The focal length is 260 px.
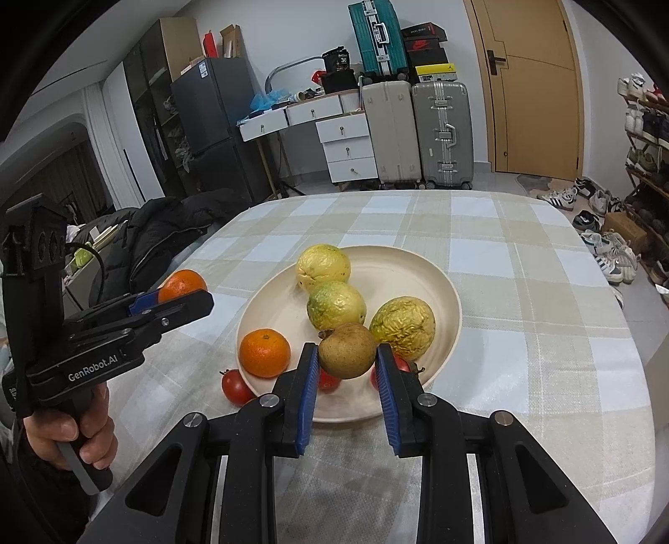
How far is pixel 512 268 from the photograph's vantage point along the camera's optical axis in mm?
245

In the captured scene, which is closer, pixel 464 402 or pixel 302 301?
pixel 464 402

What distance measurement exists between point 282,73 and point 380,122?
1115 millimetres

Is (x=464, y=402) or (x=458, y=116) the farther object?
(x=458, y=116)

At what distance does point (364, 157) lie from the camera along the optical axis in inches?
61.46

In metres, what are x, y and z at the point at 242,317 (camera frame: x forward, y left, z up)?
(0.230, 0.100, -0.026)

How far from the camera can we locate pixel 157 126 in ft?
5.53

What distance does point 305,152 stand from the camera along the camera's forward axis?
79.25 inches

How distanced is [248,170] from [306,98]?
0.76 metres

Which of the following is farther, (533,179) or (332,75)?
(533,179)

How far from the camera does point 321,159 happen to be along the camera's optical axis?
200.1 centimetres

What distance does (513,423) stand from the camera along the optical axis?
6.1 centimetres

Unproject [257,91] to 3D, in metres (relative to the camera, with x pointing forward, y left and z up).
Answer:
(1.690, 0.800, 1.790)

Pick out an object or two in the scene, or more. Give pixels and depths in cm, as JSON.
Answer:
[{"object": "dark jacket", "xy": [167, 226], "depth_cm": 66.2}, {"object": "small brown pear", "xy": [348, 349], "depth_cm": 10.9}]

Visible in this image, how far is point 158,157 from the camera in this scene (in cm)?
195.5

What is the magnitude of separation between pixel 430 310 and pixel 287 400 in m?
0.13

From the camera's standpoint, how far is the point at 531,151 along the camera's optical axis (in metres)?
1.47

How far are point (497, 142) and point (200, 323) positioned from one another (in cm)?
224.3
